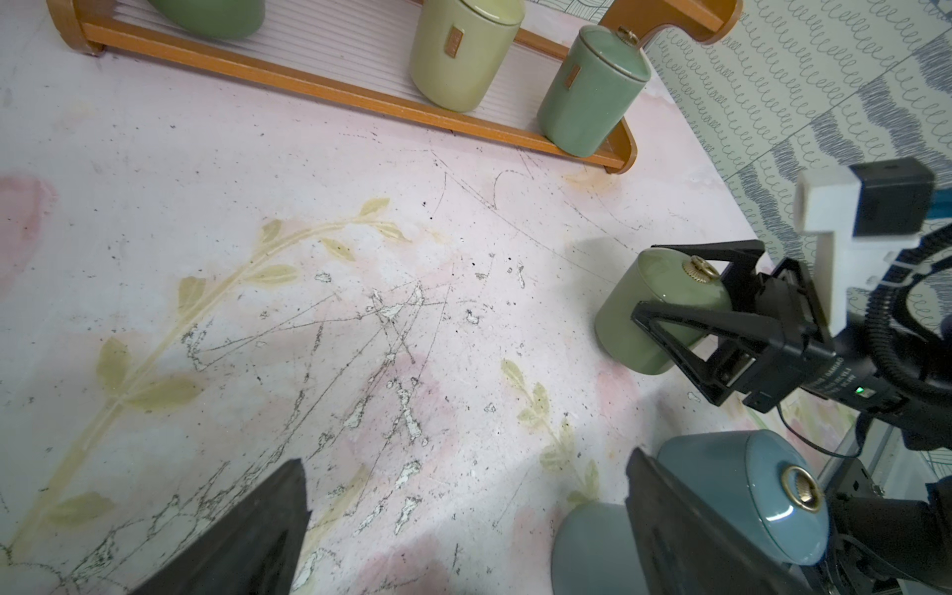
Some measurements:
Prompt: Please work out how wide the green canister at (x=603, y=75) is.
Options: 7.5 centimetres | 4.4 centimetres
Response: 7.5 centimetres

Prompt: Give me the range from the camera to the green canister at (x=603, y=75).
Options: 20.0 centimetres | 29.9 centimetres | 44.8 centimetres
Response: 29.9 centimetres

